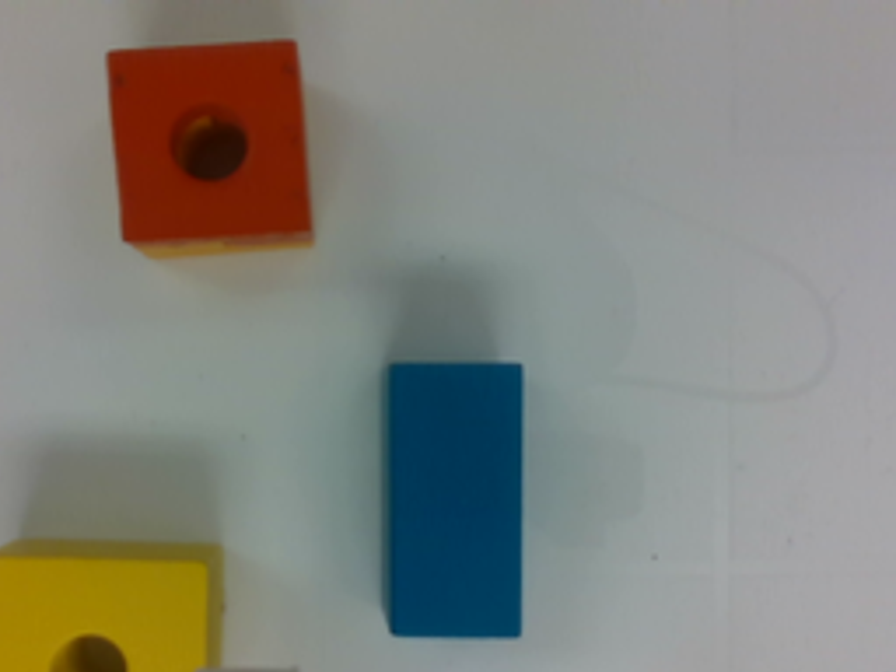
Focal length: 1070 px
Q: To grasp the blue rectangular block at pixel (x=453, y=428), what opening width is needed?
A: 28 millimetres.
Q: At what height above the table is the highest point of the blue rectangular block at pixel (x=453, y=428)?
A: 28 millimetres.
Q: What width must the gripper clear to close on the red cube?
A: 40 millimetres.
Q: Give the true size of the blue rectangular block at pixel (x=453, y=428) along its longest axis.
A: 58 millimetres.
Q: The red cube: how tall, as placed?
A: 29 millimetres.
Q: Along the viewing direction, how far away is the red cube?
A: 243 millimetres.
